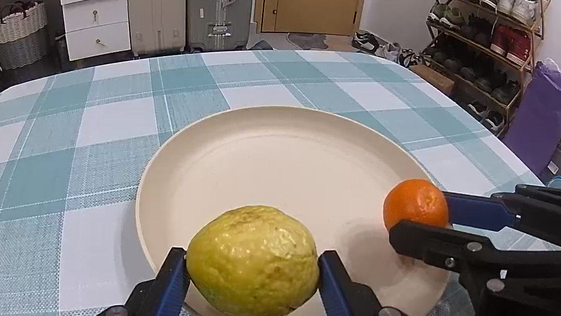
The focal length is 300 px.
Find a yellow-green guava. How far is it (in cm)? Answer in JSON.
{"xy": [252, 263], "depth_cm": 9.6}
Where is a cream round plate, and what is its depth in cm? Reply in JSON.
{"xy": [281, 164], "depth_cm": 22.4}
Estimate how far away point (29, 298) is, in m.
0.128
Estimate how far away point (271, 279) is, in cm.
9.6
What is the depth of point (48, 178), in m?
0.199
